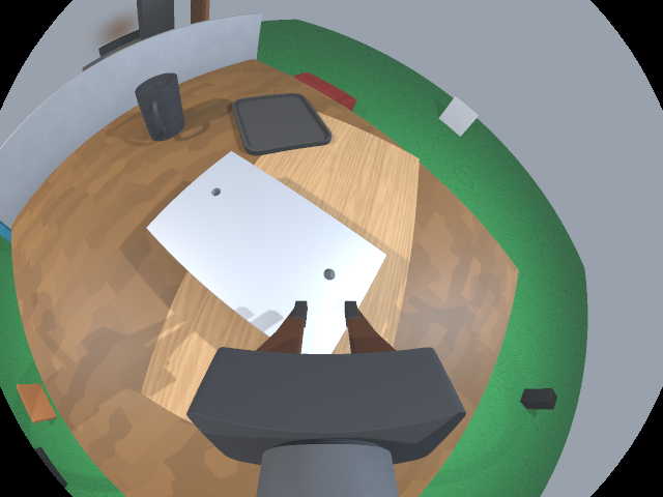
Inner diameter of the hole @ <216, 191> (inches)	0.4
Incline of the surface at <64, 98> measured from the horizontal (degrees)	90
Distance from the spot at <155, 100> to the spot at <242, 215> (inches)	11.0
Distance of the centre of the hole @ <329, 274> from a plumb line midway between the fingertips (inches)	1.5
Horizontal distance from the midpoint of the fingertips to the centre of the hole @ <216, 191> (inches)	6.2
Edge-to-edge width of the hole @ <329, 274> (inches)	0.4
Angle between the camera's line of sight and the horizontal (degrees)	62
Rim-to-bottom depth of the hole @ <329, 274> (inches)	0.3
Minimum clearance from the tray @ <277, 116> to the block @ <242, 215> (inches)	3.0
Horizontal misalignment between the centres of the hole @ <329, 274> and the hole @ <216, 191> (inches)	5.8
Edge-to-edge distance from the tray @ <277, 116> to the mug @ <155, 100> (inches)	4.1
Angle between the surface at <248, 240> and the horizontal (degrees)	0
